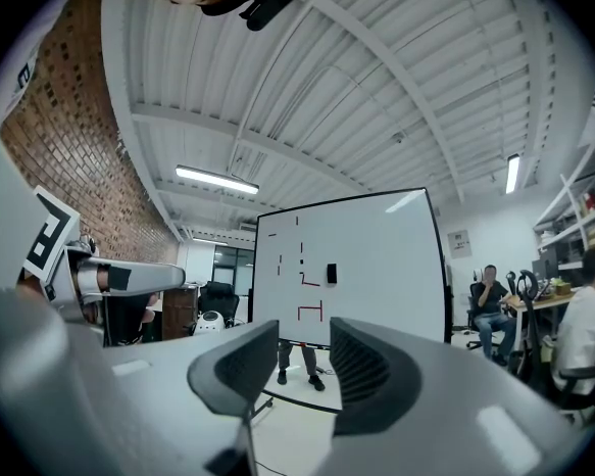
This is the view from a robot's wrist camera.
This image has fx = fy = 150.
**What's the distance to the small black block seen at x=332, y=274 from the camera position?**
approximately 838 millimeters

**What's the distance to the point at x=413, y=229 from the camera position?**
approximately 723 millimeters

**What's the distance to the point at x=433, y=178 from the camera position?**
approximately 2180 millimeters

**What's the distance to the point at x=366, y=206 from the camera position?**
approximately 872 millimeters

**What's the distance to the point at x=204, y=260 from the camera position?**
approximately 3922 millimeters

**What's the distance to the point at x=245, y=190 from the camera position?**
approximately 2155 millimeters

